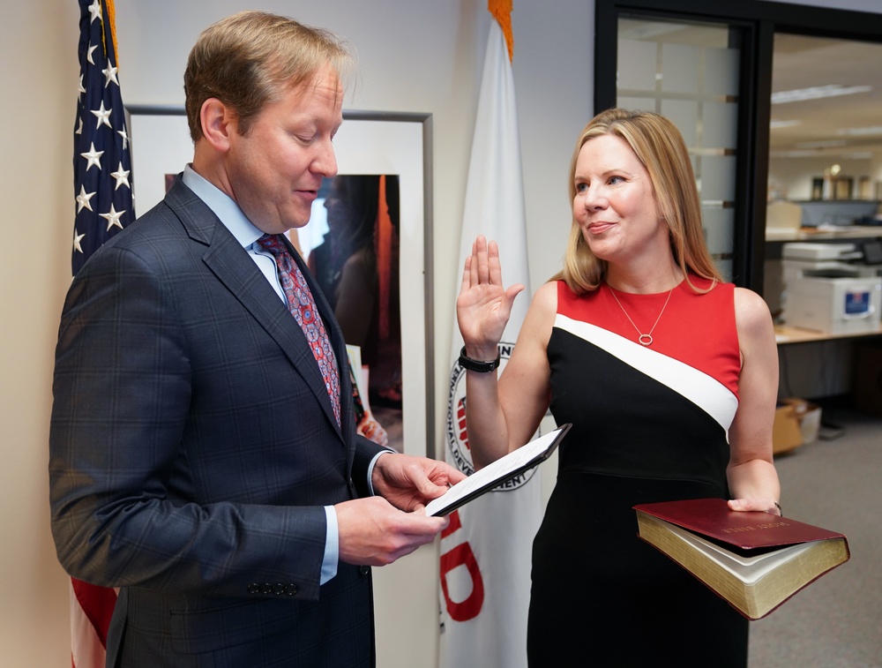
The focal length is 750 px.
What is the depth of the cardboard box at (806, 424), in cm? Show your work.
Edge pixels: (791, 397), (810, 443)
Real span ≈ 37.0 cm
Span in the image = sqrt((810 - 791)^2 + (443 - 397)^2) = 50 px
Distance = focal length * real span / span in the image = 750 * 37.0 / 50 = 555.0 cm
